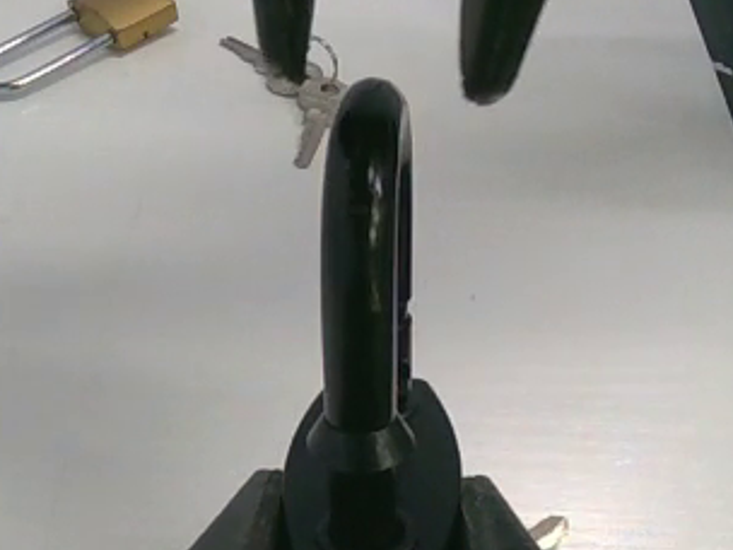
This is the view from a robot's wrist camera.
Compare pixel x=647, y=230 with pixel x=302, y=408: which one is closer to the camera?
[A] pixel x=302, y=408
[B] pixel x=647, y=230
[A]
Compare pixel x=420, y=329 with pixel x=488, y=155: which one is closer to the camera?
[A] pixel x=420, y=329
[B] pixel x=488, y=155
[A]
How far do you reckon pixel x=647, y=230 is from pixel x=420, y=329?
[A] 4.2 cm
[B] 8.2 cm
[B]
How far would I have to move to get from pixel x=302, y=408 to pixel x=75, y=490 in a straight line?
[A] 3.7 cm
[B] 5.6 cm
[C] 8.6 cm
[B]
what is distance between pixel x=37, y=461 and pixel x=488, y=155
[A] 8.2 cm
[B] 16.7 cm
[B]
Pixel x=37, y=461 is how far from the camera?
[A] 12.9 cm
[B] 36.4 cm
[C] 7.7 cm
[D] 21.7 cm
[D]
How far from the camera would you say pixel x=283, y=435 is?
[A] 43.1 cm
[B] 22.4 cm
[B]
